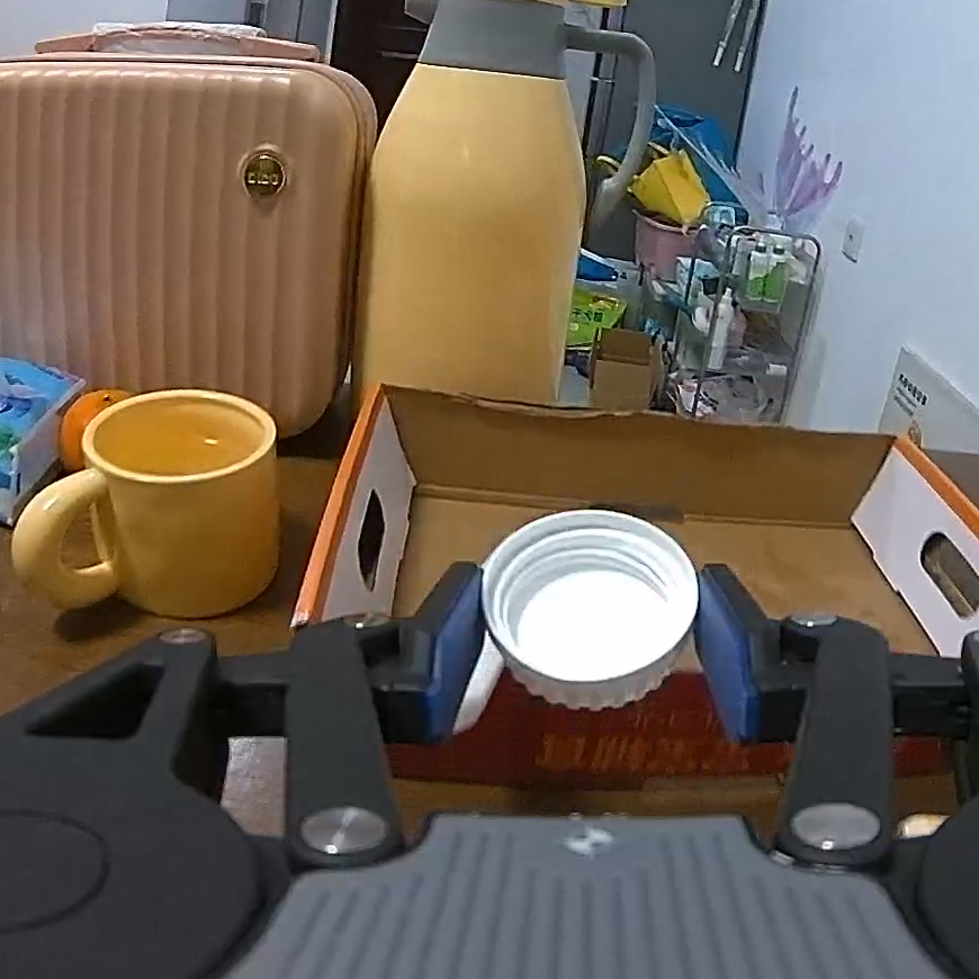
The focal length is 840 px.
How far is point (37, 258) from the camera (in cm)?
43.7
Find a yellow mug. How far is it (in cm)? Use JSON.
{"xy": [180, 501], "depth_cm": 32.8}
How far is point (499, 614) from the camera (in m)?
0.141
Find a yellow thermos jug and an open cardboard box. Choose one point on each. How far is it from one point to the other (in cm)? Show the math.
Yellow thermos jug: at (477, 191), depth ~ 46.8 cm
Open cardboard box: at (969, 515), depth ~ 42.7 cm
Gap in the image plane ~ 32.7 cm
Depth gap = 46.8 - 42.7 = 4.1 cm
Distance = sqrt(gap in the image plane**2 + depth gap**2) = sqrt(32.7**2 + 4.1**2) = 33.0 cm
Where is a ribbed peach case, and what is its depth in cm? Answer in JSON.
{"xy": [135, 236], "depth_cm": 44.3}
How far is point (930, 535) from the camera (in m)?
0.455
